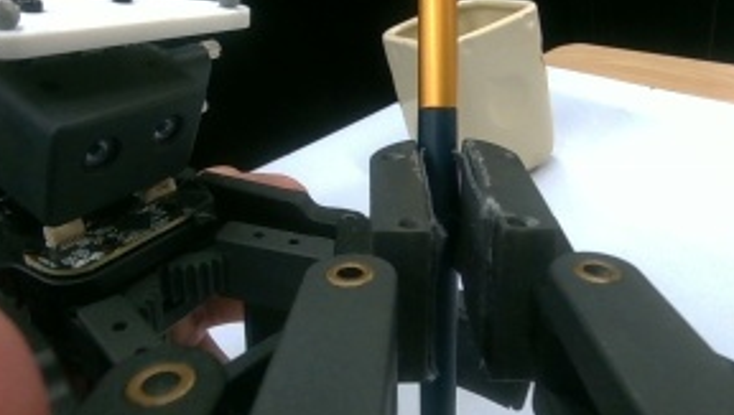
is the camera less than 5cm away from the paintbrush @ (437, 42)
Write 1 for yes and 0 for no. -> 0
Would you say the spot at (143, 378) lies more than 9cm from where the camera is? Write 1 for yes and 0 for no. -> 0
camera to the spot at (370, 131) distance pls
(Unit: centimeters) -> 51.0cm or so.
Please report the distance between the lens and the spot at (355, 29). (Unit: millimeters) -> 972mm.
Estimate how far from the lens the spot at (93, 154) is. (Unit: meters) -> The depth is 0.135m.
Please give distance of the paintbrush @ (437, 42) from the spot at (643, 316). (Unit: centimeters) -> They're about 6.7cm apart.
